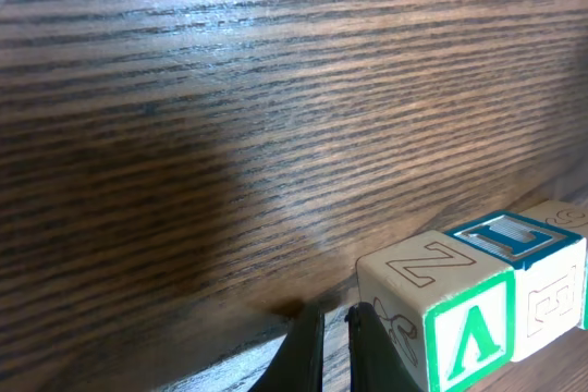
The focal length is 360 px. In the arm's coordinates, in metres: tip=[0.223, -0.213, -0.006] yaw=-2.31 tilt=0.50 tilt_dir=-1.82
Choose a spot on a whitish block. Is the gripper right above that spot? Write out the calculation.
Whitish block: pixel (542, 249)
Spot straight below the gripper: (318, 309)
Gap right in the picture ≈ 0.057 m
Gap up in the picture ≈ 0.018 m
Picture right, in the arm's axes = (cos(yaw), sin(yaw)) = (cos(-2.31), sin(-2.31)) = (-0.674, -0.739)
Picture up, in the arm's axes = (-sin(yaw), cos(yaw)) = (0.739, -0.674)
Move = gap right · picture right + gap up · picture up = 0.057 · (-0.674, -0.739) + 0.018 · (0.739, -0.674) = (-0.025, -0.054) m
New position = tip + move = (0.223, -0.213) + (-0.025, -0.054) = (0.198, -0.267) m
Distance to move = √((-0.025)² + (-0.054)²) = 0.060 m
Lined up (within 0.02 m)? 0.060 ≥ 0.02, so no
